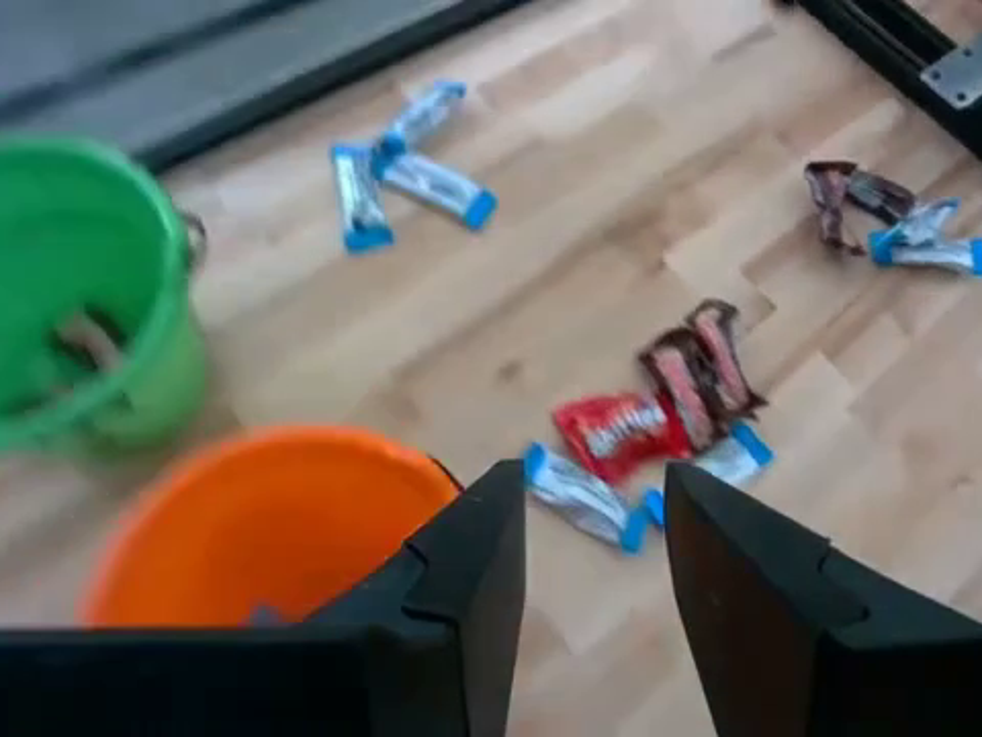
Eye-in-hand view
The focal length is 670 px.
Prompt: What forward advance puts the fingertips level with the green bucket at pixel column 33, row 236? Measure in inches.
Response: 11.0 inches.

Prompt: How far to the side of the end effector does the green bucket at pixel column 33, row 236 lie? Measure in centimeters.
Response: 29.7 centimeters left.

